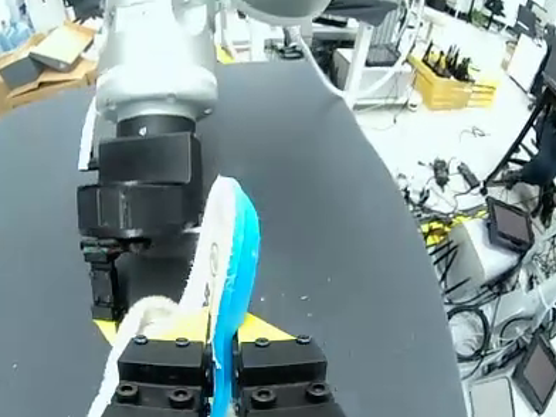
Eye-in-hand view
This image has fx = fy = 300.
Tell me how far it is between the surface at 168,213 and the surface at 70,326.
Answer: 0.19 metres
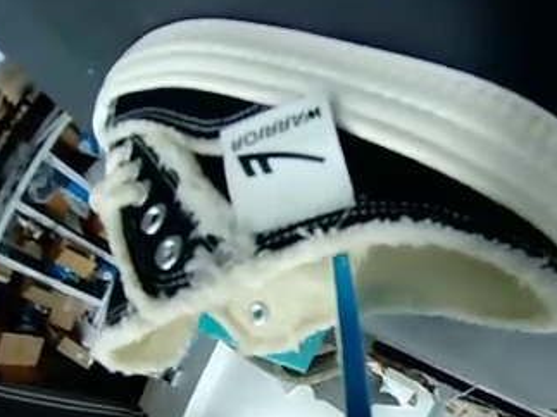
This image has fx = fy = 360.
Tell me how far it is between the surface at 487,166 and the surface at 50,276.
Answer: 2.97 metres
